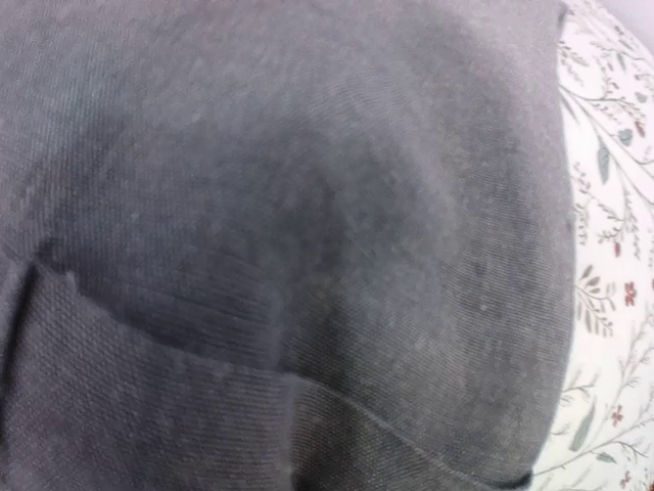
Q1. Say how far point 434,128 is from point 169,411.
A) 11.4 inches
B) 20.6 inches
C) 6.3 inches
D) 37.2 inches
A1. C

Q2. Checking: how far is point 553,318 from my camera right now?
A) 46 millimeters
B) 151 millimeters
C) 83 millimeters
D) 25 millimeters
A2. B

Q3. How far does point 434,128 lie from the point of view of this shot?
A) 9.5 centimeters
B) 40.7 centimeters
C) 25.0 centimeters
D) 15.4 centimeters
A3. D

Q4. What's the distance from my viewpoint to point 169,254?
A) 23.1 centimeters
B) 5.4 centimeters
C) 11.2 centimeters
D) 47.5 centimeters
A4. C

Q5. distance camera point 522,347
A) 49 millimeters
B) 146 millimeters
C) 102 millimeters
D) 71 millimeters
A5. B

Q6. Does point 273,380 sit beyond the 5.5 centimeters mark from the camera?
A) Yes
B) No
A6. A

